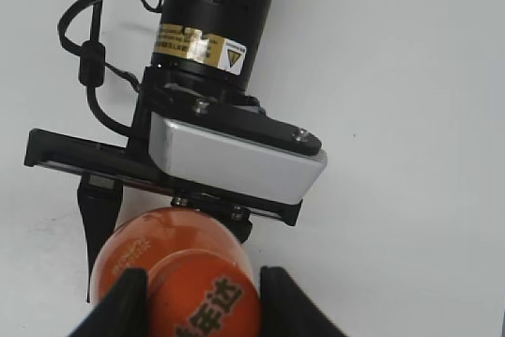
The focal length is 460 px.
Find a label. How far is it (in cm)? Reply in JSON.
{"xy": [179, 41], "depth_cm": 28.6}
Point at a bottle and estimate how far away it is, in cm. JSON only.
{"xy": [204, 307], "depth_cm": 10.9}
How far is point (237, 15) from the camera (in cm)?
28.0
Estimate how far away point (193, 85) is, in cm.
28.4
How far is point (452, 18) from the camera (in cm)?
45.4
